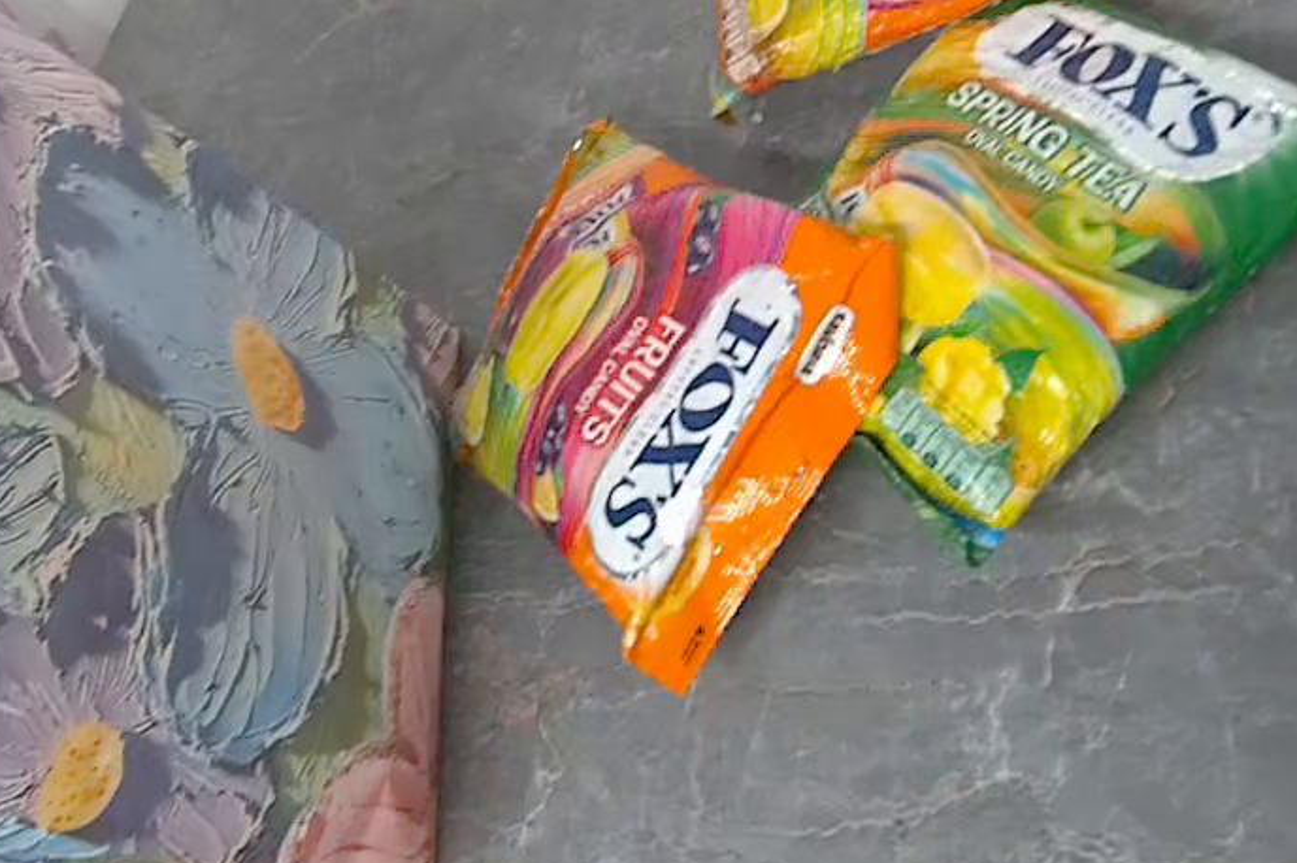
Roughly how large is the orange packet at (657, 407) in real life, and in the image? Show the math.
Actual size ≈ 12.0 cm
Endpoints: (577, 569), (762, 198)
Size in pixels = √((762 − 577)² + (569 − 198)²) = 415 px
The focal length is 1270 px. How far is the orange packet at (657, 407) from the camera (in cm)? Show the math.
Depth = focal length × actual size ÷ size in pixels = 1270 × 12.0 ÷ 415 = 36.7 cm
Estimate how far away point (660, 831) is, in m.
0.378
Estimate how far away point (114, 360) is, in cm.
33.6
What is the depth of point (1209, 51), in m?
0.353
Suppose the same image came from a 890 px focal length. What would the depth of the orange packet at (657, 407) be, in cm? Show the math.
Depth = focal length × actual size ÷ size in pixels = 890 × 12.0 ÷ 415 = 25.7 cm
